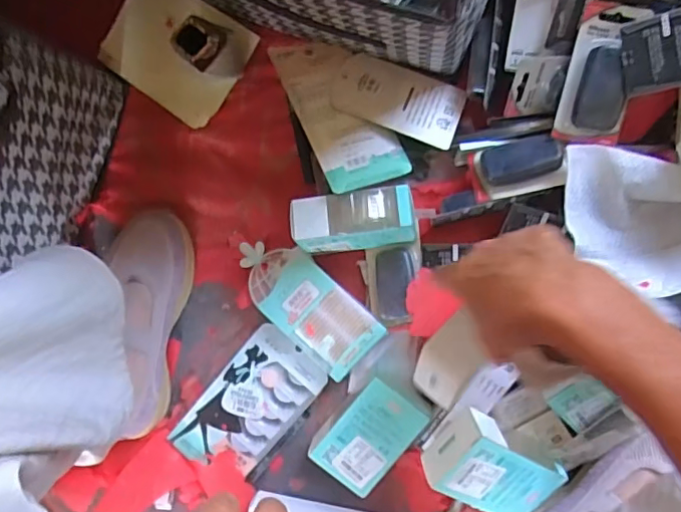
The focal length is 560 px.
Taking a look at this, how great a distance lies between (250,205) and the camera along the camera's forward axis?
579 millimetres

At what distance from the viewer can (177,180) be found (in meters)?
0.594

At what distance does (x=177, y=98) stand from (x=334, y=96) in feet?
0.570

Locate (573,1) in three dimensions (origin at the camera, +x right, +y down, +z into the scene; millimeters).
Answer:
(189, -207, 457)

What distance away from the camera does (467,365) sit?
40.4 centimetres

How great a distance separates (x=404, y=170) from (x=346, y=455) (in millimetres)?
280

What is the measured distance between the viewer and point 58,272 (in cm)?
40.4

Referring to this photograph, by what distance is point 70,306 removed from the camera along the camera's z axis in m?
0.413

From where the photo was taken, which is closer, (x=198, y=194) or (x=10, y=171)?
(x=10, y=171)

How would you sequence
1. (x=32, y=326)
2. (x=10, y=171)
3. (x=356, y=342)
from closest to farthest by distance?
(x=32, y=326), (x=10, y=171), (x=356, y=342)

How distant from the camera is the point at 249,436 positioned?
589mm

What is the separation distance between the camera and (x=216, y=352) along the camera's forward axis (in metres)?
0.607

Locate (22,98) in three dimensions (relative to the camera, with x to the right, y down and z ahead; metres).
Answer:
(-0.258, -0.127, 0.455)

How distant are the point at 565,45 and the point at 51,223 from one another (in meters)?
0.492

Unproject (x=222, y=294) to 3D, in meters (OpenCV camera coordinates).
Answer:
(-0.127, 0.041, 0.600)

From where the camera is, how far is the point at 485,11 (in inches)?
19.12

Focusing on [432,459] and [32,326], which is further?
[432,459]

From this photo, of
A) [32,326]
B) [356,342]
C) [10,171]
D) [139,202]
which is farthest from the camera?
[139,202]

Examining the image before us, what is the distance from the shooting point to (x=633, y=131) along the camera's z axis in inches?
19.44

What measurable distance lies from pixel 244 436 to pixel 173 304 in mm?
157

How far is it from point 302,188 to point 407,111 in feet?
0.426

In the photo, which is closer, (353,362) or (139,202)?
(353,362)

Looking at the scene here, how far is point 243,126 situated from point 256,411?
29.5cm
